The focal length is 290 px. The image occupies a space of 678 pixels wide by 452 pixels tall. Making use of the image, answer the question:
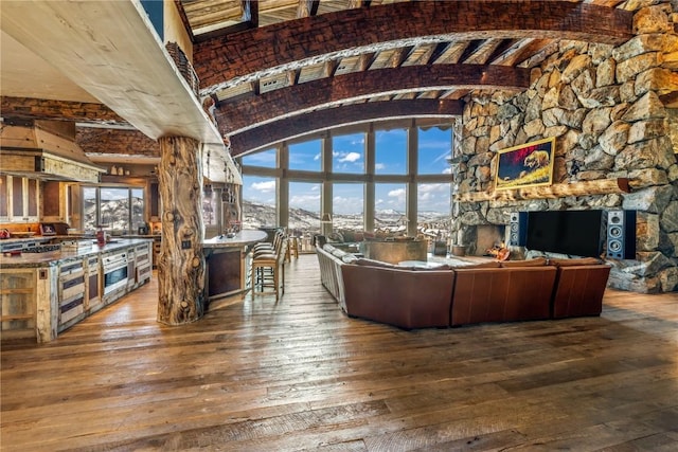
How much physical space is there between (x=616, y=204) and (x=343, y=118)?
6058mm

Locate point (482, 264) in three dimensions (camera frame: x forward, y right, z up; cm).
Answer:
(368, 182, -48)

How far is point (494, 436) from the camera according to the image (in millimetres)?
1770

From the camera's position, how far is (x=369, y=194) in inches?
440

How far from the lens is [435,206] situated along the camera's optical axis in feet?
38.5

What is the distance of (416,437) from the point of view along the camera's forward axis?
1760mm

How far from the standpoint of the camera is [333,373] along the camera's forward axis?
97.7 inches

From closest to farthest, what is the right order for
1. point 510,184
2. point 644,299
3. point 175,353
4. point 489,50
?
point 175,353
point 644,299
point 489,50
point 510,184

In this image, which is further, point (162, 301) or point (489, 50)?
point (489, 50)

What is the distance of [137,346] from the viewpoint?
296cm

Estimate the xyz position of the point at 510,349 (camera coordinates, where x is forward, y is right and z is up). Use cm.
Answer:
(296, 174, -126)

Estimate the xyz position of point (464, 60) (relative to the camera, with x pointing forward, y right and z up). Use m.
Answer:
(6.20, 2.68, 3.52)

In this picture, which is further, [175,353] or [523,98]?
[523,98]

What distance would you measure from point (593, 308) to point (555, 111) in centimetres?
457

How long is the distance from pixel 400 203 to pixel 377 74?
629cm

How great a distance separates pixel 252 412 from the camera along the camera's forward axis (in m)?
1.98

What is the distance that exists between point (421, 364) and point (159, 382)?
2199mm

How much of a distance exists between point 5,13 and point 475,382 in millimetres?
3739

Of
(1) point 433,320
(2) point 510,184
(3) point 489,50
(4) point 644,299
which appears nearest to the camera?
(1) point 433,320

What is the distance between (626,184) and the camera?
5.09m

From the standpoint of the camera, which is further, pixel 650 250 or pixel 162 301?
pixel 650 250

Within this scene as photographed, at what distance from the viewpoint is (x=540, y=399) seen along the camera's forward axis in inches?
84.0

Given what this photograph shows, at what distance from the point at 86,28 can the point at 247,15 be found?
2252 mm
